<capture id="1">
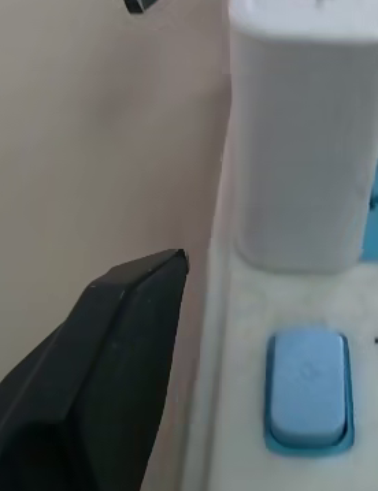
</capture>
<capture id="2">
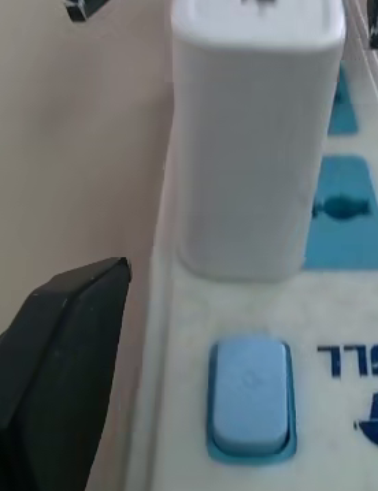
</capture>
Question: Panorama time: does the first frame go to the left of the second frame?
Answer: Yes

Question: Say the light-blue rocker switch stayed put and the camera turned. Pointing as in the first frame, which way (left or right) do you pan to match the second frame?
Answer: Right

